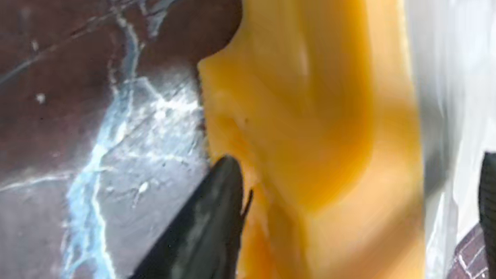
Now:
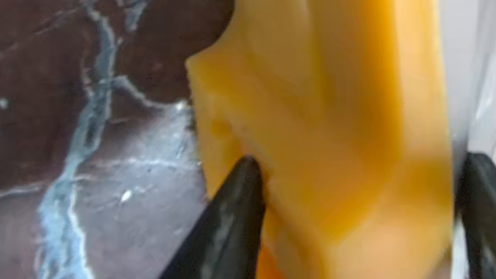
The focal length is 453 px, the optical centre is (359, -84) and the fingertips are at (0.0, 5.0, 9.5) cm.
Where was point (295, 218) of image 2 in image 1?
[284, 196]
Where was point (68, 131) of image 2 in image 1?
[95, 126]
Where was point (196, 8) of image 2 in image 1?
[210, 16]
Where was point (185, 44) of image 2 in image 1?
[199, 48]
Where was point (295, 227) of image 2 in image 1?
[284, 204]
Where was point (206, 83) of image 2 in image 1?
[214, 83]
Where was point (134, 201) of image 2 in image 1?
[150, 192]
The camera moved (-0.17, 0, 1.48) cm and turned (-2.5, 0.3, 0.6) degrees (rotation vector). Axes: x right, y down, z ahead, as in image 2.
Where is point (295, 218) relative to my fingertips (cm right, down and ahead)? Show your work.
Same point in image 1: (284, 196)
Lens distortion: small
Without the rotation = (284, 196) rotated by (2.5, -0.3, -0.6) degrees = (286, 170)
Parallax in y = 170 - 218 = -48 px
Pixels from centre = 170 - (-84) = 254 px
Depth = (focal length · move down - pixels from centre · move ahead) / parallax = (453 · 0 - 254 · 1.48) / (-48) = (0 - 375.92) / (-48) = -375.92 / (-48) = 7.8 cm
Right of the camera ≈ -1.1 cm
Down from the camera ≈ 4.9 cm
Offset = (right, down, depth) - fingertips = (-1.1, 4.9, 7.8) - (0.0, 5.0, 9.5) = (-1.1, -0.1, -1.7) cm
Between the fingers? yes
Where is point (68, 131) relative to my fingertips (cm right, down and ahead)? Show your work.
Same point in image 1: (95, 126)
Lens distortion: small
Without the rotation = (95, 126) rotated by (2.5, -0.3, -0.6) degrees = (99, 106)
Parallax in x = 99 - 68 = 31 px
Pixels from centre = 99 - 359 = -260 px
Depth = (focal length · move right - pixels from centre · move ahead) / parallax = (453 · (-0.17) - (-260) · 1.48) / 31 = (-77.01 - (-384.8)) / 31 = 307.79 / 31 = 9.9 cm
Right of the camera ≈ -6.4 cm
Down from the camera ≈ 4.4 cm
Offset = (right, down, depth) - fingertips = (-6.4, 4.4, 9.9) - (0.0, 5.0, 9.5) = (-6.4, -0.6, 0.4) cm
Between the fingers? no
